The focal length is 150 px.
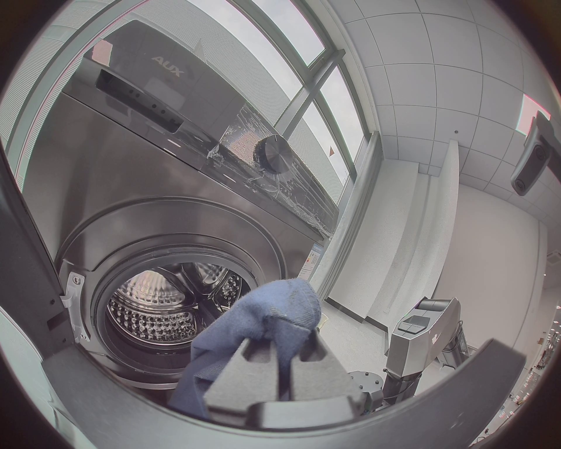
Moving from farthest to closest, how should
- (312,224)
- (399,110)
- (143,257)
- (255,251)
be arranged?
(399,110) → (312,224) → (255,251) → (143,257)

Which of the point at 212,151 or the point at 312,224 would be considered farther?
the point at 312,224

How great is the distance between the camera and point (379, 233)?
7.167 feet

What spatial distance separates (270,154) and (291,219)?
130mm

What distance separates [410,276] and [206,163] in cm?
278.7

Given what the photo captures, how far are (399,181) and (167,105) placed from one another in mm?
3148

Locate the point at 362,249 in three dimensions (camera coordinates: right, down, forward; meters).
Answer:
(1.314, 0.412, 2.246)

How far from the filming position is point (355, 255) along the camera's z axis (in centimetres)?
227.2

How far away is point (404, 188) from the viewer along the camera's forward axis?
2157 mm

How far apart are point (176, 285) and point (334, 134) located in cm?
187.4

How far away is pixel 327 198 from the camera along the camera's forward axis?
0.366 meters

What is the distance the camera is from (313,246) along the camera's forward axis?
38.3 cm

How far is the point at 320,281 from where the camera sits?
6.195ft

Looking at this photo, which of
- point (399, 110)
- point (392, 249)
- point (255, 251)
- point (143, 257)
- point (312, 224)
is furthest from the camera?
point (392, 249)

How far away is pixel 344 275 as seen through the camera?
2253 millimetres

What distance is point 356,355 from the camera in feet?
3.302

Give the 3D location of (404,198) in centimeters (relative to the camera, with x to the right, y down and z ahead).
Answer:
(211.9, -43.4, 211.6)

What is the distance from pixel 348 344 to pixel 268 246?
164.1cm

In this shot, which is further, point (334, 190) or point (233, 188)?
point (334, 190)

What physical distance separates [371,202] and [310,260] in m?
2.537

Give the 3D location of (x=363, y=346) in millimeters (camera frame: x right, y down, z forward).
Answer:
(873, 1293, 1198)

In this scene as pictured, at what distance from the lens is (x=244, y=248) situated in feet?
0.824
